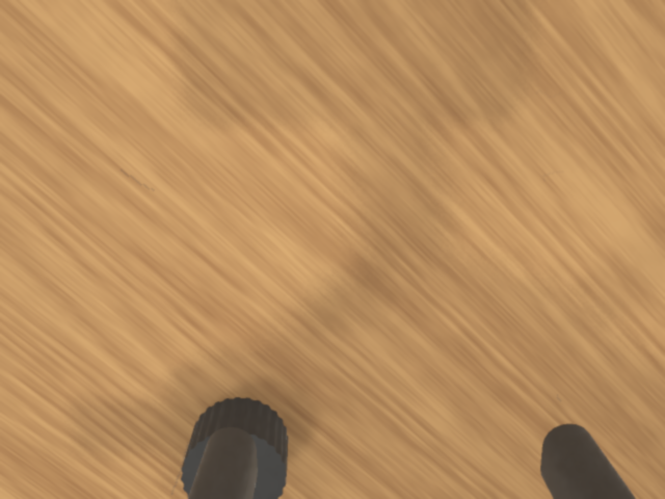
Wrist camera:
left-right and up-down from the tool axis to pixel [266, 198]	left by 26 millimetres, up by 39 millimetres
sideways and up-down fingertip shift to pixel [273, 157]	left by 24 millimetres, up by 48 millimetres
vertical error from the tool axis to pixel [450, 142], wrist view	up by 50 millimetres
